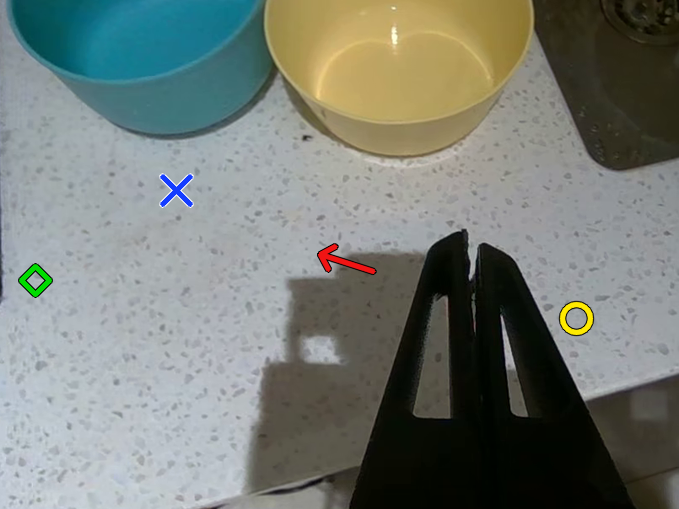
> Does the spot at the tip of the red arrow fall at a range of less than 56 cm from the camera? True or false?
True.
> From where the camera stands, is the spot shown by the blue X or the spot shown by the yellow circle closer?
spot shown by the yellow circle
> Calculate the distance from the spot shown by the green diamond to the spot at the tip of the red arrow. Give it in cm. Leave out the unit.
14.0
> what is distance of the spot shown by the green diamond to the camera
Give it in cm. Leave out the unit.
28.9
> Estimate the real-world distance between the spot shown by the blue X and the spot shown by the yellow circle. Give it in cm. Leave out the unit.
21.0
